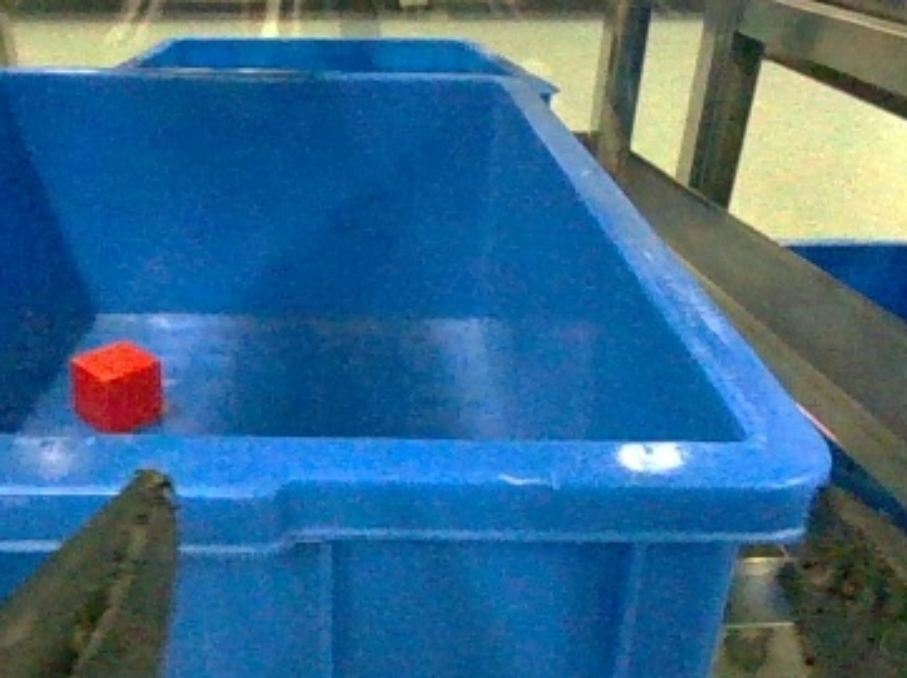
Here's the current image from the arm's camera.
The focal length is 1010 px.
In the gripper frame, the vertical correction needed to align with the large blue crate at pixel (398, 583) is 9.5cm down.
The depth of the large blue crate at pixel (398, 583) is 21.8cm.
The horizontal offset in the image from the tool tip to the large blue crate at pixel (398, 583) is 0.9cm left.
